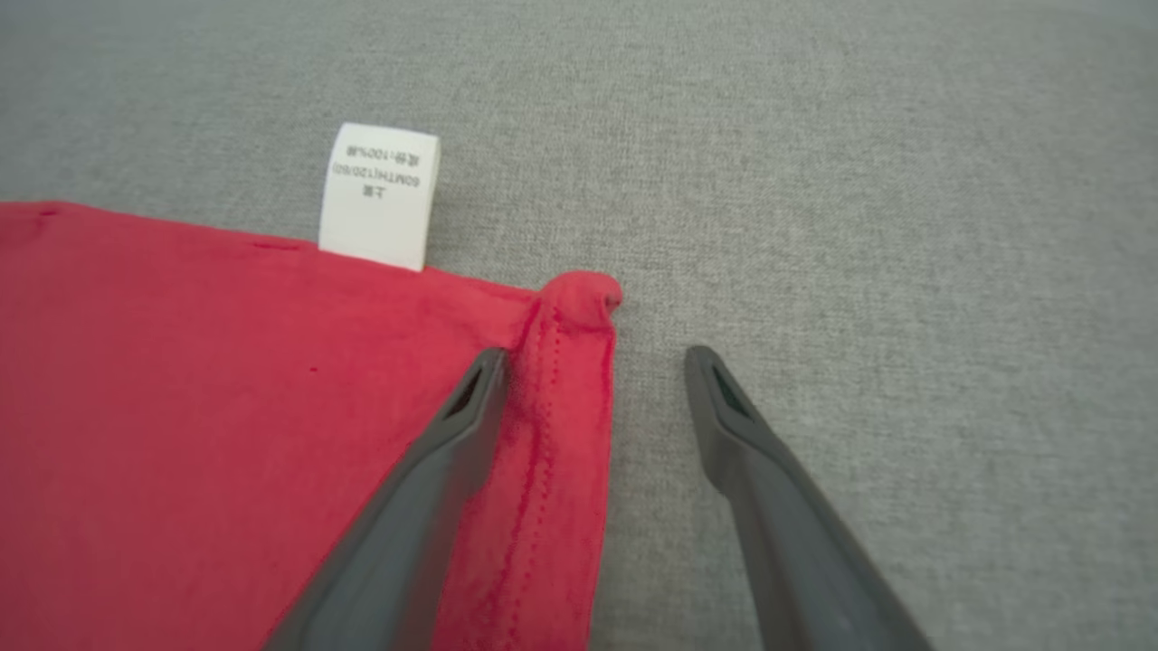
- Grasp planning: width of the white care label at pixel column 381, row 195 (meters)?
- I'd estimate 0.026 meters.
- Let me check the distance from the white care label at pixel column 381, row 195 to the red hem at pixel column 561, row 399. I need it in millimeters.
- Looks like 64 millimeters.
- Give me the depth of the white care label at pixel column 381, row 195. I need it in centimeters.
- I'd estimate 10.6 centimeters.
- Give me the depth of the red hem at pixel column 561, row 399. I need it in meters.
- It's about 0.095 meters away.
